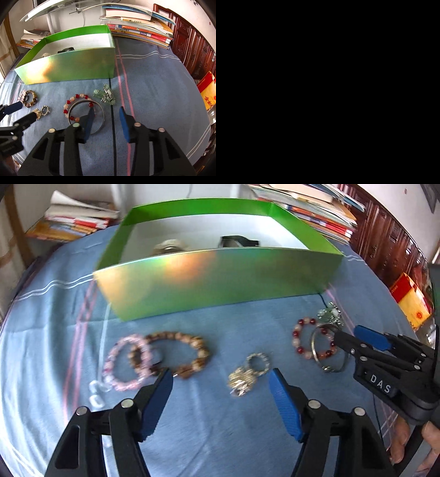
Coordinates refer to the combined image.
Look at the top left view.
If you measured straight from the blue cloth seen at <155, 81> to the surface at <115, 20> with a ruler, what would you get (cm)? 26.8
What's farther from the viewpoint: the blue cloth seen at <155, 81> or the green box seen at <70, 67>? blue cloth
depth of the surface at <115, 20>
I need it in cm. 24.3
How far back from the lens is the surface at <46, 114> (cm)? 12.9
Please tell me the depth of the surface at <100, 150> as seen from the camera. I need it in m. 0.097
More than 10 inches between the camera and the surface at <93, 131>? no
